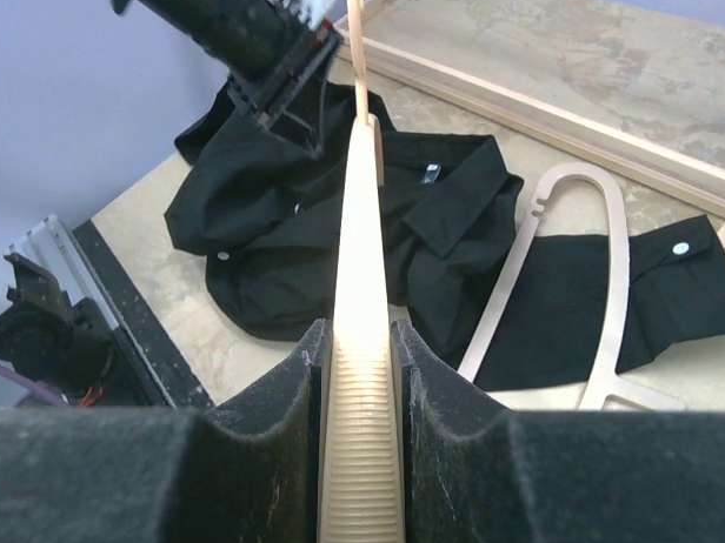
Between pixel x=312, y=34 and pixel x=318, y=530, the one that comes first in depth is pixel x=318, y=530.
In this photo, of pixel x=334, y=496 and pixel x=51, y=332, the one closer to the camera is pixel x=334, y=496.
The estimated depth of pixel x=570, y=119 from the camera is forty-six centimetres.
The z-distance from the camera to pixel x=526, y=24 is sixty-three centimetres.
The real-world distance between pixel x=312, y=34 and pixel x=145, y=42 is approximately thirty-nine centimetres.
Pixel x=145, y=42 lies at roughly sixty-two centimetres from the camera.
